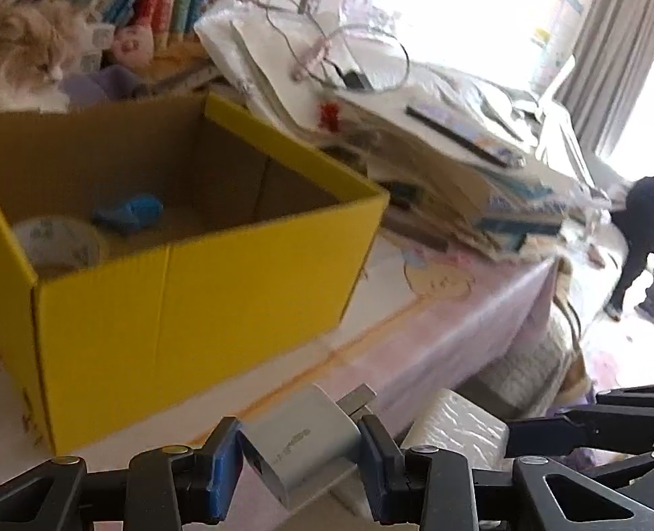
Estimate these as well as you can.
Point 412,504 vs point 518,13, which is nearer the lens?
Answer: Point 412,504
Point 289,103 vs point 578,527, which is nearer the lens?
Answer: Point 578,527
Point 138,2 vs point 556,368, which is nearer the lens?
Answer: Point 138,2
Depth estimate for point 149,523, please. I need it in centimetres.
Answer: Approx. 6.8 centimetres
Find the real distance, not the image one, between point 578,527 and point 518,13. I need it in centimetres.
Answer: Approx. 261.8 centimetres
